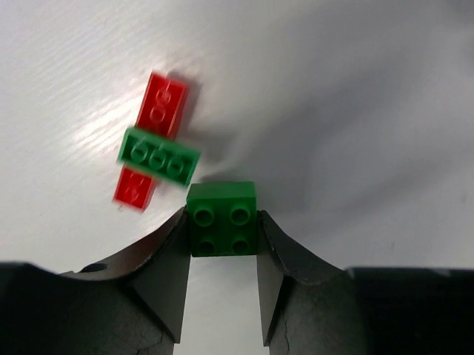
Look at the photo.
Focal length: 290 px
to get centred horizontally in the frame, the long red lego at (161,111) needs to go right.
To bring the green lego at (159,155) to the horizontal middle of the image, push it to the right.
